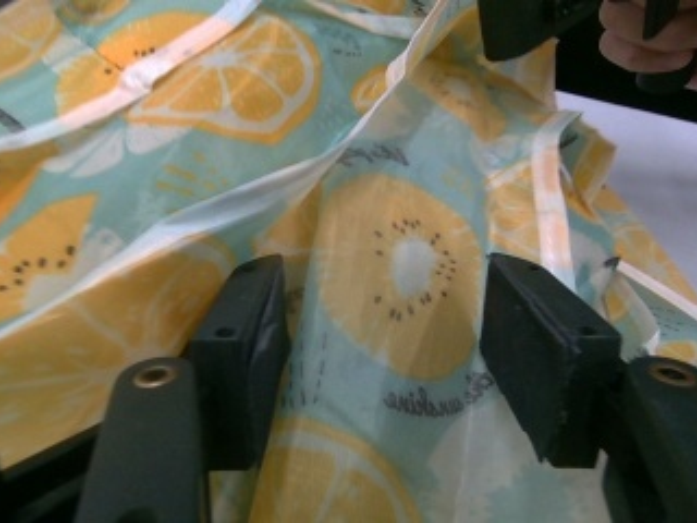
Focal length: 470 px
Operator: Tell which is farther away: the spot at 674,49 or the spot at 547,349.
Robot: Ranking the spot at 674,49 and the spot at 547,349 by depth, the farther comes out as the spot at 674,49.
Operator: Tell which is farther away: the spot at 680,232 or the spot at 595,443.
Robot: Ranking the spot at 680,232 and the spot at 595,443 by depth, the farther comes out as the spot at 680,232.
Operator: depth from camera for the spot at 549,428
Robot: Looking through the camera, the spot at 549,428 is about 2.9 inches away.
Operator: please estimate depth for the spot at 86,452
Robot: The range from the camera to the spot at 86,452 is 2.5 inches.
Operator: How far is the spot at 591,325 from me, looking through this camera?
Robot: Judging by eye, the spot at 591,325 is 2.9 inches from the camera.
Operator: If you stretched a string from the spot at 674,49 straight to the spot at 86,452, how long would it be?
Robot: From the spot at 674,49 to the spot at 86,452 it is 11.1 inches.
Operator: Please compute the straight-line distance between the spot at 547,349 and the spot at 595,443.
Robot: The distance separating the spot at 547,349 and the spot at 595,443 is roughly 0.6 inches.
